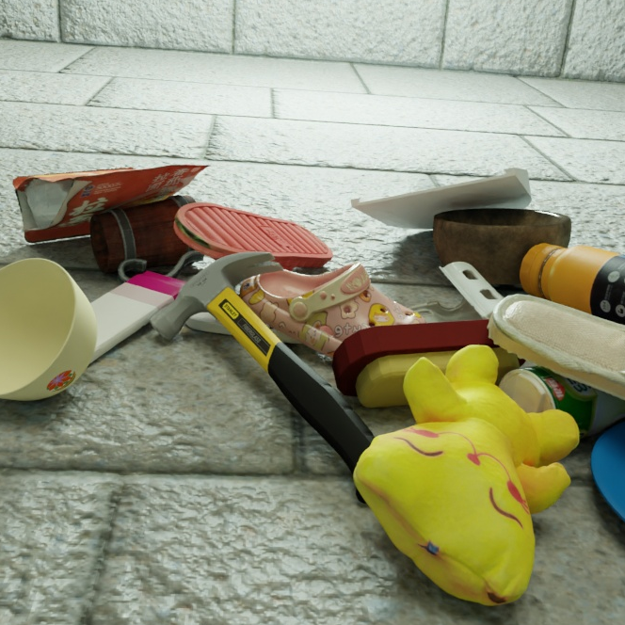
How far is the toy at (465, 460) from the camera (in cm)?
58.6
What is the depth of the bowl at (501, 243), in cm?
103.1
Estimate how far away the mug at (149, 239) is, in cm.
97.2
